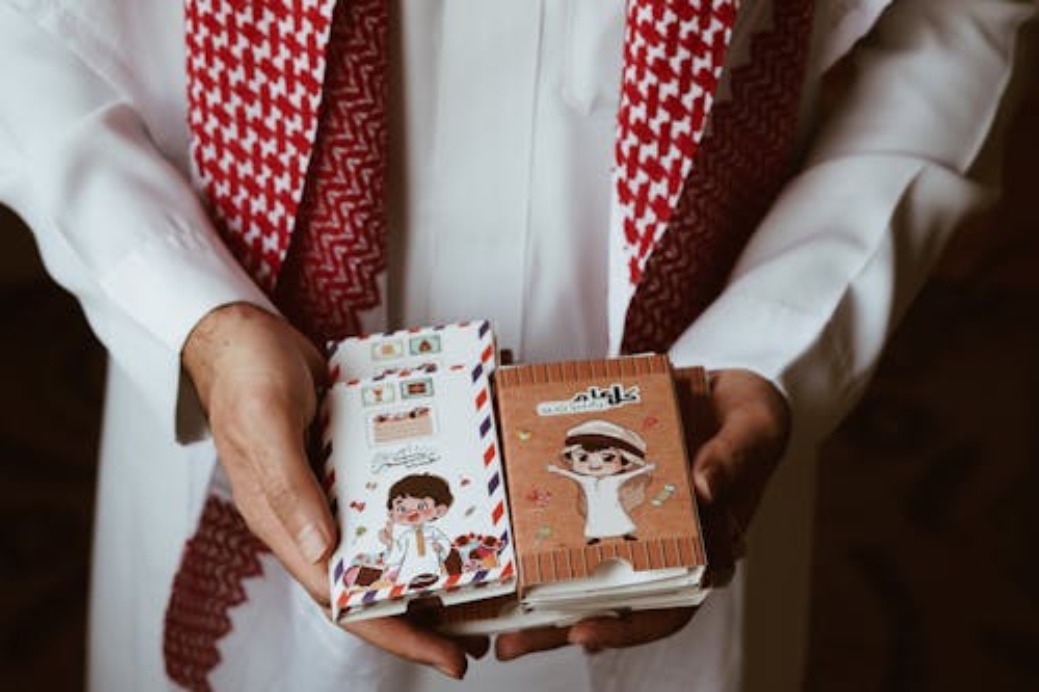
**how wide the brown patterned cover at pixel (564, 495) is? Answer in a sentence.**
I'd put it at 2.9 inches.

